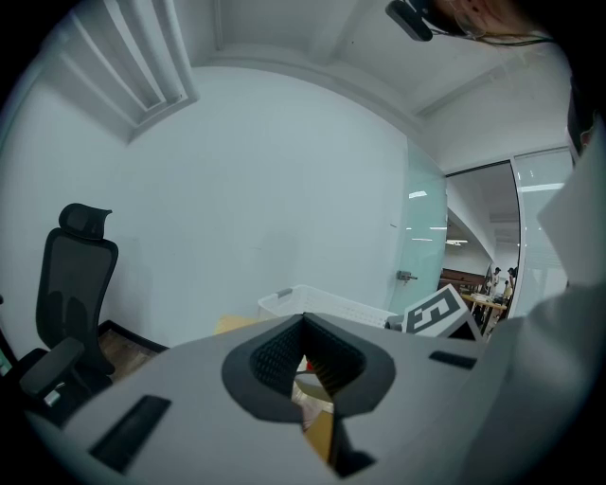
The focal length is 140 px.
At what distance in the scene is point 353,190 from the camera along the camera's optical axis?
1.024 metres

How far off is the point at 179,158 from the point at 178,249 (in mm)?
598

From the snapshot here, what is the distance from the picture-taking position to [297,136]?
2.907ft

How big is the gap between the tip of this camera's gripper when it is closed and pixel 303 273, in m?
0.853

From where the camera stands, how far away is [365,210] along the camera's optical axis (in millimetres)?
1059

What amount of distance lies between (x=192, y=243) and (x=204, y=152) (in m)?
0.591

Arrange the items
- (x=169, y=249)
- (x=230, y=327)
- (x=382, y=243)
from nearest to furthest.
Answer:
1. (x=230, y=327)
2. (x=169, y=249)
3. (x=382, y=243)

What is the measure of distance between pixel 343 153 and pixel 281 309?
1.129 m

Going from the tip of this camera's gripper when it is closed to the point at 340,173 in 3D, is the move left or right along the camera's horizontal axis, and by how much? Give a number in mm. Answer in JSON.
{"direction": "right", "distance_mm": 272}

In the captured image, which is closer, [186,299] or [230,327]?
[230,327]

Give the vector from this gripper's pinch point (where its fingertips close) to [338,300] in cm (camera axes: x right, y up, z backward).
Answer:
(11.7, -14.9, -36.3)

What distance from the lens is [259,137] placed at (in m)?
0.819

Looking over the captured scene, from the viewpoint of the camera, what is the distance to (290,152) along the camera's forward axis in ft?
2.889

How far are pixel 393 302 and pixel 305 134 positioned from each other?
1.574 m

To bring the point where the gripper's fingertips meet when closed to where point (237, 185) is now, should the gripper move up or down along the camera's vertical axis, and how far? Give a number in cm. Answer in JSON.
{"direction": "up", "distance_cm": 41.1}

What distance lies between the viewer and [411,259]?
1.171m

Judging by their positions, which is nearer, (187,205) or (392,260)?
(187,205)

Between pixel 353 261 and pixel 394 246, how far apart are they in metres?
0.465

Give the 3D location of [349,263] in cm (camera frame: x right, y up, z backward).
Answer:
(35.5, -15.8, -104.3)

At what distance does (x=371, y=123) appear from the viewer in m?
1.057

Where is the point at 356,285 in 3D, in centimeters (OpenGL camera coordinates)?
(42.6, -33.9, -107.3)

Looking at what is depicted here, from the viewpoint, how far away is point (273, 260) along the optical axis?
890mm

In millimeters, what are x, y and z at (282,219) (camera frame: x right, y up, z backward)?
(-127, 150, -893)

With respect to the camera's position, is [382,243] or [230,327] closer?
[230,327]

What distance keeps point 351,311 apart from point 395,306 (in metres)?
1.027

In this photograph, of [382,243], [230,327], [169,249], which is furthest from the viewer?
[382,243]

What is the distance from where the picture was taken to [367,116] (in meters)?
1.044
